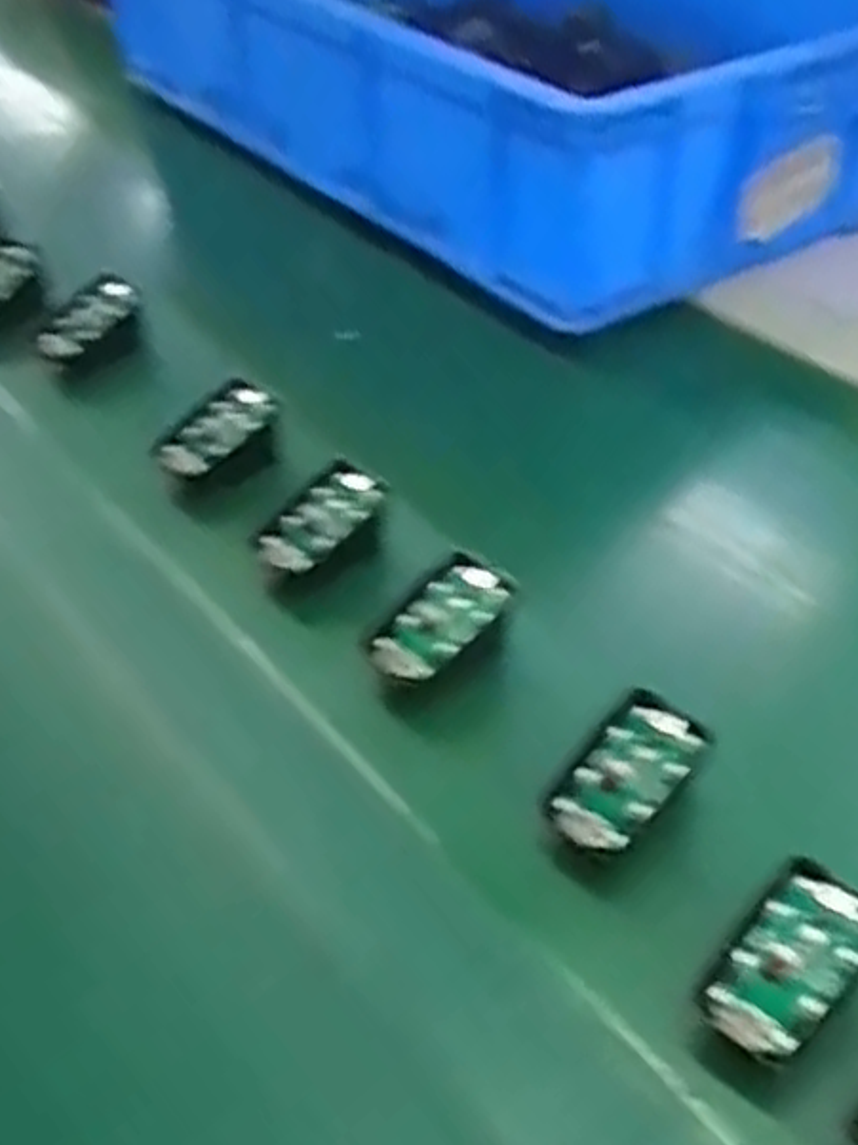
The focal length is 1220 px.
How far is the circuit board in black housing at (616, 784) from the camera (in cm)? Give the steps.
Edge pixels: (678, 709), (571, 849)
Physical size: about 7.0 cm
Size in the image = sqrt((678 - 571)^2 + (849 - 709)^2) = 176 px
Distance = focal length * physical size / size in the image = 1220 * 7.0 / 176 = 48.5 cm
